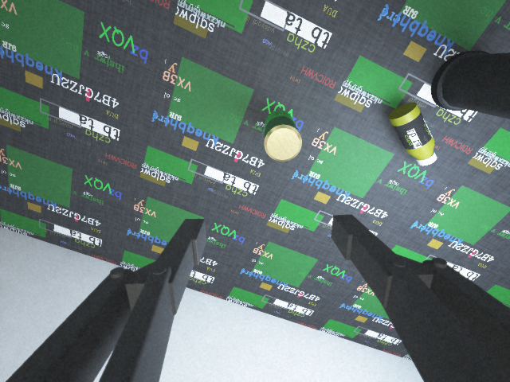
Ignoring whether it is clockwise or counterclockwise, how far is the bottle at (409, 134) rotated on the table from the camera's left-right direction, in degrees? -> 52
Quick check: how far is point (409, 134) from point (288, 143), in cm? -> 23.3
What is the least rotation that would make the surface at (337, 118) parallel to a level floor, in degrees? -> 0
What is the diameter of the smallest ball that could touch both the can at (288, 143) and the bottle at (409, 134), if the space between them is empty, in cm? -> 16.3
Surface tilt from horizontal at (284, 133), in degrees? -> 0
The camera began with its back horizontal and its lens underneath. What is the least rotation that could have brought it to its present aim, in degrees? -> 27
